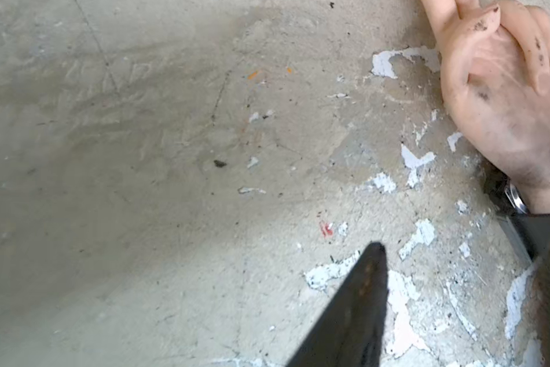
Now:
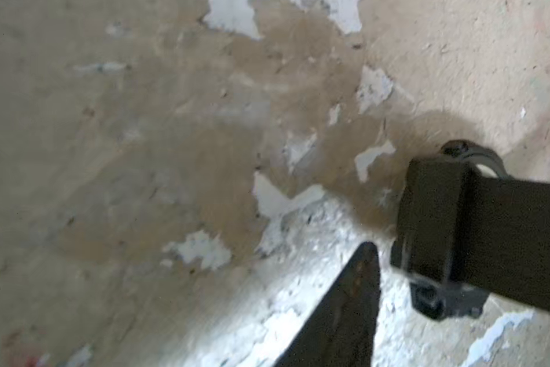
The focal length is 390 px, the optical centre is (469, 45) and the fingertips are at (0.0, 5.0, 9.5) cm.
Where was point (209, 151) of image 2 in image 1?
[381, 133]
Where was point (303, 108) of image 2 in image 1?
[419, 112]
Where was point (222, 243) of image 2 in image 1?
[391, 179]
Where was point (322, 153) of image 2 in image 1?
[430, 136]
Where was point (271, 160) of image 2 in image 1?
[407, 138]
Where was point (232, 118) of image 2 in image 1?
[388, 117]
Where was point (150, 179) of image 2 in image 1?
[360, 146]
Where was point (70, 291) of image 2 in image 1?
[336, 195]
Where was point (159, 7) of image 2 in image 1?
[354, 67]
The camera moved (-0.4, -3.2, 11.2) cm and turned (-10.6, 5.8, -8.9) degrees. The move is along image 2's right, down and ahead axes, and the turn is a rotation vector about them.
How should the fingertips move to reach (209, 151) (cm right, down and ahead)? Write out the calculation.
Same point in image 1: (381, 133)
Lens distortion: small
Corrected for the turn = (381, 133) rotated by (10.6, -5.8, 8.9) degrees = (334, 43)
Parallax in x = 334 - 209 = 125 px
Pixels from centre = 334 - 469 = -135 px
Depth = (focal length · move right - pixels from centre · move ahead) / parallax = (390 · (-0.4) - (-135) · 11.2) / 125 = (-156 - (-1512)) / 125 = 1356 / 125 = 10.8 cm
Right of the camera = (x - centre x) · depth / focal length = (209 - 469) · 10.8 / 390 = -7.2 cm
Down from the camera = (y - centre y) · depth / focal length = (151 - 45) · 10.8 / 390 = 2.9 cm
From the fingertips = (right, down, depth) - fingertips = (-7.2, 2.9, 10.8) - (0.0, 5.0, 9.5) = (-7.2, -2.1, 1.3) cm
Between the fingers? no
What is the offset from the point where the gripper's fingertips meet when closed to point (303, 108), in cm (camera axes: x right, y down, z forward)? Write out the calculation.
Same point in image 1: (419, 112)
Lens distortion: small
Corrected for the turn = (419, 112) rotated by (10.6, -5.8, 8.9) degrees = (375, 28)
Parallax in y = 28 - 108 = -80 px
Pixels from centre = 28 - 45 = -17 px
Depth = (focal length · move down - pixels from centre · move ahead) / parallax = (390 · (-3.2) - (-17) · 11.2) / (-80) = (-1248 - (-190.4)) / (-80) = -1057.6 / (-80) = 13.2 cm
Right of the camera = (x - centre x) · depth / focal length = (303 - 469) · 13.2 / 390 = -5.6 cm
Down from the camera = (y - centre y) · depth / focal length = (108 - 45) · 13.2 / 390 = 2.1 cm
From the fingertips = (right, down, depth) - fingertips = (-5.6, 2.1, 13.2) - (0.0, 5.0, 9.5) = (-5.6, -2.9, 3.7) cm
Between the fingers? no
